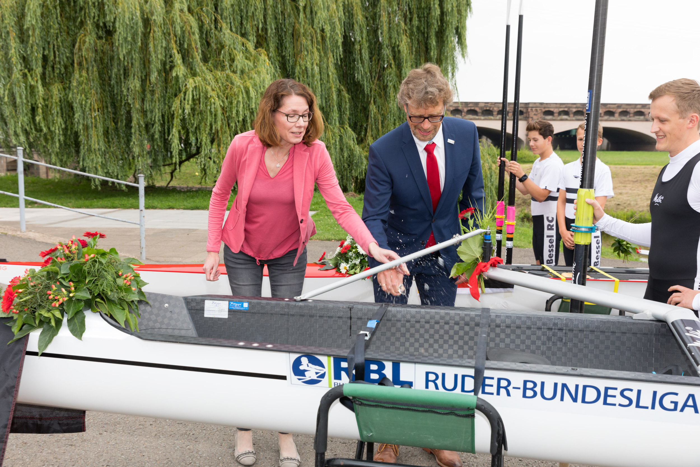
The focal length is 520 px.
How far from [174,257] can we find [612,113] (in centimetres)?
4009

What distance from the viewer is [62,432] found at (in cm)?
257

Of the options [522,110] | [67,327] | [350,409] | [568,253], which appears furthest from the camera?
[522,110]

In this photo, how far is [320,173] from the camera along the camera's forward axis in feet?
9.07

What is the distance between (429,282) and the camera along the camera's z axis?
289 cm

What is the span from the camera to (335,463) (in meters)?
1.76

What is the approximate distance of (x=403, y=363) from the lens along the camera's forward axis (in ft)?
6.44

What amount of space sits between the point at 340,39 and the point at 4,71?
19.5ft

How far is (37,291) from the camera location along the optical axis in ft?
7.66

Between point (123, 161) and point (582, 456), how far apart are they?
9.74m

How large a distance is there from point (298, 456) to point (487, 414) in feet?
4.65

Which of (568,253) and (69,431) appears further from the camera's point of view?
(568,253)

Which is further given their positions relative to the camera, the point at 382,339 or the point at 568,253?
the point at 568,253

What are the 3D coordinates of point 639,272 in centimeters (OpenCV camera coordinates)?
(225, 30, 406)

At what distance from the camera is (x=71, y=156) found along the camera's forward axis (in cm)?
991

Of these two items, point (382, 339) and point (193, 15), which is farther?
point (193, 15)

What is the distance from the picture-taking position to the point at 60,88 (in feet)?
29.9

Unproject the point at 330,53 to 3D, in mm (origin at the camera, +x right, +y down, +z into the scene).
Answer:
(-385, -3516, 10203)

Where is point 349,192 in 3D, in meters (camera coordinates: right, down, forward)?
(-0.02, -0.99, 12.74)

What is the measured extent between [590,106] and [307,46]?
8.28 metres

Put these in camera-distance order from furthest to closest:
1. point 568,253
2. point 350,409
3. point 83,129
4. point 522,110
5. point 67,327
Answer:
point 522,110, point 83,129, point 568,253, point 67,327, point 350,409

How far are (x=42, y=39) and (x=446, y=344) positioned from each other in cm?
935

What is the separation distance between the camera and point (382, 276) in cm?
259
